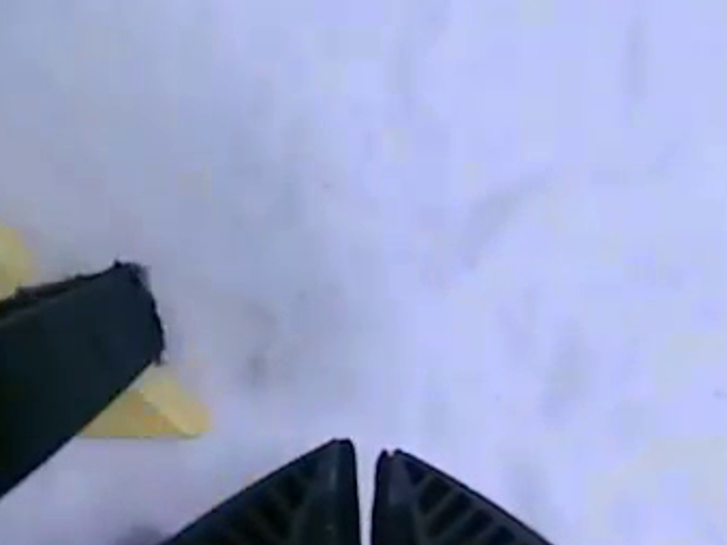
Q: Depth of pixel (503,110) from the viewer? Reply in plain English.
A: The estimated depth of pixel (503,110) from the camera is 129 mm.
Q: please estimate depth for pixel (223,13)
Reply in plain English.
A: The distance from the camera to pixel (223,13) is 130 mm.
Q: How far off is pixel (54,257) from whoever took this picture? Reply in plain English.
A: Relative to the camera, pixel (54,257) sits at a depth of 138 mm.
Q: How far is pixel (24,206) away from pixel (503,110)? Reply in plain English.
A: The actual distance between pixel (24,206) and pixel (503,110) is close to 67 mm.
Q: Depth reading at pixel (24,206)? Reply in plain English.
A: In this image, the depth of pixel (24,206) is roughly 137 mm.
